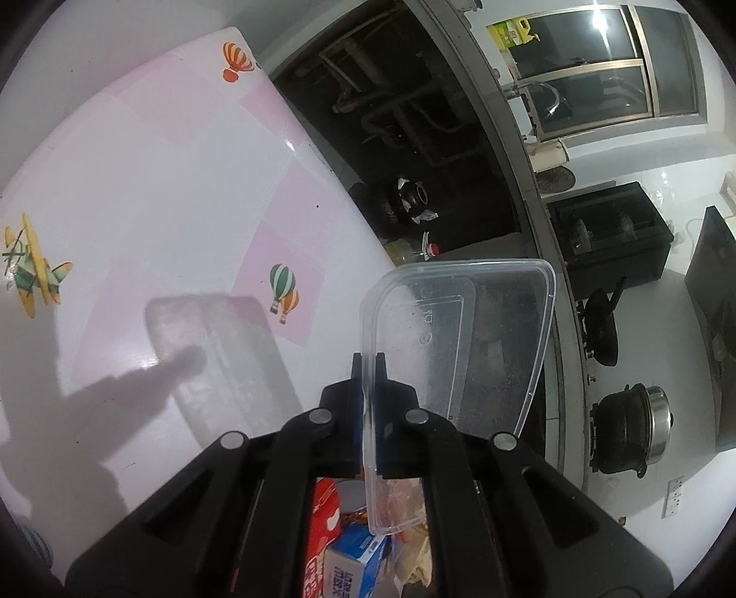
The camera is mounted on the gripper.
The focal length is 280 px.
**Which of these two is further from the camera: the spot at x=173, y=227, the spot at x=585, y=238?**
the spot at x=585, y=238

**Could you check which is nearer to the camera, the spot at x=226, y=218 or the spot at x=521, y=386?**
the spot at x=521, y=386

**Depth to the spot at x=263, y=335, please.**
roughly 9.1 in

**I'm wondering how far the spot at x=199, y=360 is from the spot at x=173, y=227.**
roughly 4.1 in

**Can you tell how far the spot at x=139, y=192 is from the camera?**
roughly 5.9 in

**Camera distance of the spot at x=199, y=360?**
roughly 7.0 in

